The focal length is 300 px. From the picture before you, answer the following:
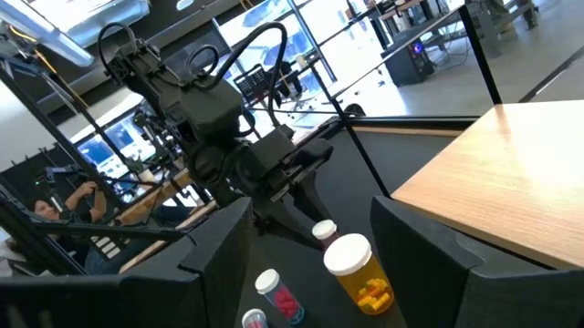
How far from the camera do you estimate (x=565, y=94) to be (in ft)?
5.849

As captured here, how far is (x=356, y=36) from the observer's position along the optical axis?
357.5 centimetres

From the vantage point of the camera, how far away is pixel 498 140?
315 mm

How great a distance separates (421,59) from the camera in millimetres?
3321

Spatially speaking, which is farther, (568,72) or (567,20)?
(567,20)

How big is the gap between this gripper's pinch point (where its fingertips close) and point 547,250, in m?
0.184

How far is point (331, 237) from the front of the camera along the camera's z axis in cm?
32.1

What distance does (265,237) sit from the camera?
50.6cm

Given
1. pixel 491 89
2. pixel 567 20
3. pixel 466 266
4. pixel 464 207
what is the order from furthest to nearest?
1. pixel 567 20
2. pixel 491 89
3. pixel 464 207
4. pixel 466 266

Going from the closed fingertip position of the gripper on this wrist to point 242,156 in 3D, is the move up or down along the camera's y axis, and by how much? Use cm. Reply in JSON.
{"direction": "up", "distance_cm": 2.7}

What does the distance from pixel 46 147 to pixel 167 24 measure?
5.905 ft

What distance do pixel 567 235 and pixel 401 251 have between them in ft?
0.621

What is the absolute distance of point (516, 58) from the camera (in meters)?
2.536

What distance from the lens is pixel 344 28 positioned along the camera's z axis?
3.503 metres

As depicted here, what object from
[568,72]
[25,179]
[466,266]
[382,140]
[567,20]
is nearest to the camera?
[466,266]

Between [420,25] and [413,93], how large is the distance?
0.957 meters

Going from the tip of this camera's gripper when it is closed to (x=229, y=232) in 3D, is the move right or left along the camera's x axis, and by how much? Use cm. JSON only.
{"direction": "left", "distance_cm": 2.7}

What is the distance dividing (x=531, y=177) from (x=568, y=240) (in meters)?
0.074

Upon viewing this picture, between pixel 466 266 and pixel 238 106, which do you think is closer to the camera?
pixel 466 266

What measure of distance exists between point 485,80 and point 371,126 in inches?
13.44

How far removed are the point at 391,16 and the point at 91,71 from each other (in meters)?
3.543

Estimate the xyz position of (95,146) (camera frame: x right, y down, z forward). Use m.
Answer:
(-2.080, -0.183, 3.147)

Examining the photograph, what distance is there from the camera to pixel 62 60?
3.371m

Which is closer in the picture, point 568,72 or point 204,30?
point 568,72

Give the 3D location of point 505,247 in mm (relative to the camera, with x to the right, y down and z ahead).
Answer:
(160, 63, 220)

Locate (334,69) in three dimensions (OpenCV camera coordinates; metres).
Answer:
(0.552, -1.173, 3.713)

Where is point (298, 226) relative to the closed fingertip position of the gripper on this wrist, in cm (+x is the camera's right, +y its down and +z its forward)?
(-0.1, 5.1, 21.8)
